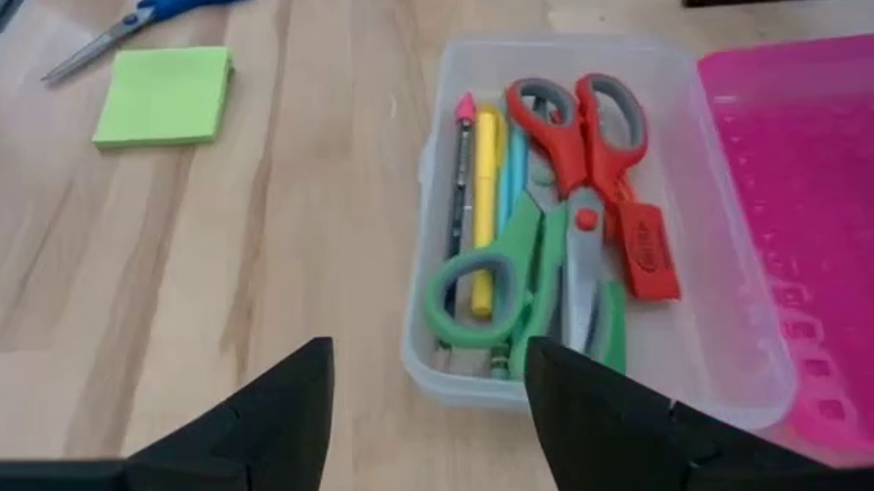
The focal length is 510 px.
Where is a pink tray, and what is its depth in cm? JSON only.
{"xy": [794, 92], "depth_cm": 28.4}
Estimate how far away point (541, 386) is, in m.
0.10
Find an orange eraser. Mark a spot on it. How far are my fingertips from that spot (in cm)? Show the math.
Where the fingertips would meet: at (428, 353), depth ≈ 10.9 cm
Orange eraser: at (651, 274), depth ≈ 22.2 cm
Ahead = object depth − fingertip depth = 22.2 − 10.9 = 11.3 cm
Right of the fingertips ≈ 10.9 cm
Down from the fingertips ≈ -1.5 cm
Total distance = √(ahead² + right² + down²) = √(11.3² + 10.9² + (-1.5)²) = 15.8 cm
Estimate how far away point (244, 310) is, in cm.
24.0
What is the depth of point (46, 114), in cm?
33.7
